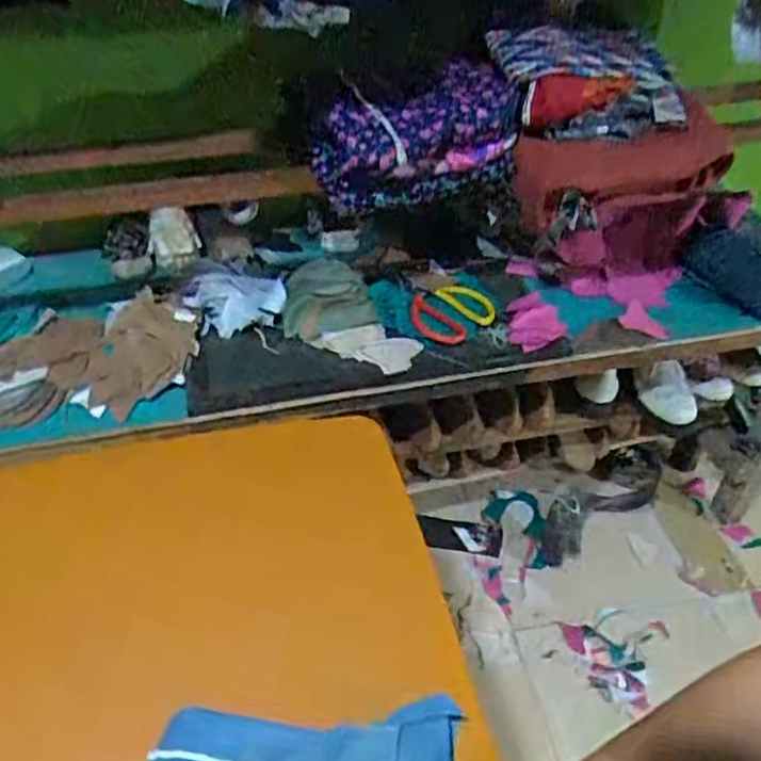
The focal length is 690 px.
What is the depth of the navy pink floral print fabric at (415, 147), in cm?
81.7
